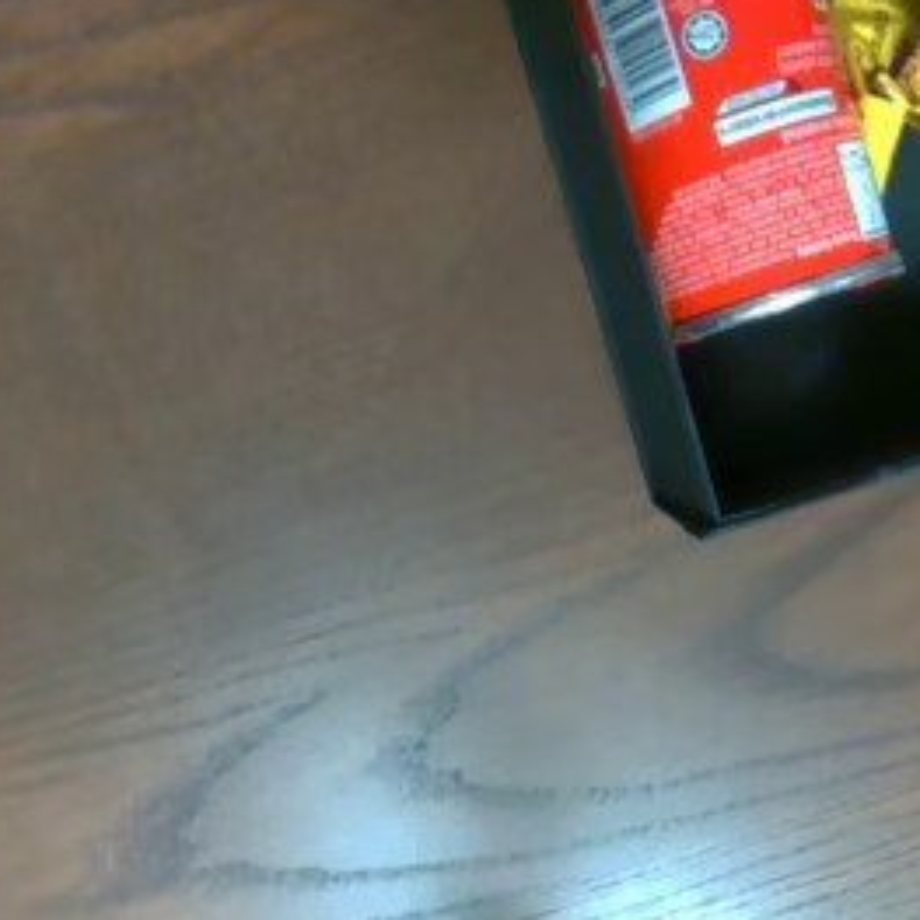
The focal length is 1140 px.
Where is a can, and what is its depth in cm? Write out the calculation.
Pixel: (732, 113)
Edges: (620, 162), (852, 96)
Apparent size = √((852 - 620)² + (162 - 96)²) = 241 px
Actual size ≈ 5.8 cm
Depth = focal length × actual size / apparent size = 1140 × 5.8 / 241 = 27.4 cm
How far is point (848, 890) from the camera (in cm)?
38.5
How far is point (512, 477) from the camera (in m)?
0.355
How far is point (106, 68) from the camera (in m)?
0.329
